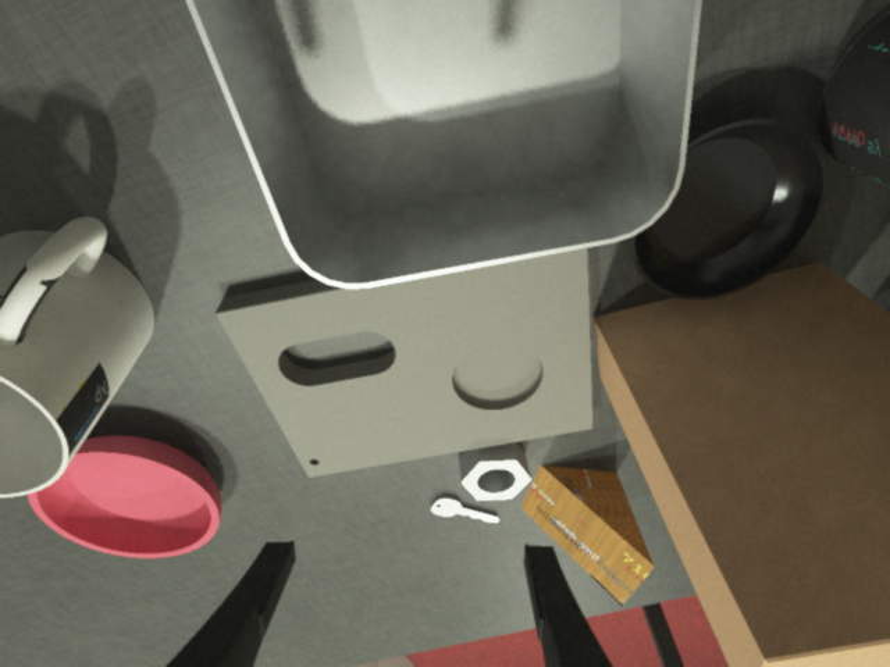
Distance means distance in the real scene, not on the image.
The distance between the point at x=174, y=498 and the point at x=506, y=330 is 10 inches.
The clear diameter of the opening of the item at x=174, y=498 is 4 inches.
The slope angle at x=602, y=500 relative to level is 90 deg.
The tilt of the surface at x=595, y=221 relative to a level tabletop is 90 deg.
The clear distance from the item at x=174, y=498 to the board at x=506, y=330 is 2 inches.
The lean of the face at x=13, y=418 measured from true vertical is 1 deg.
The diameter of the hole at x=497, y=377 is 2 inches.
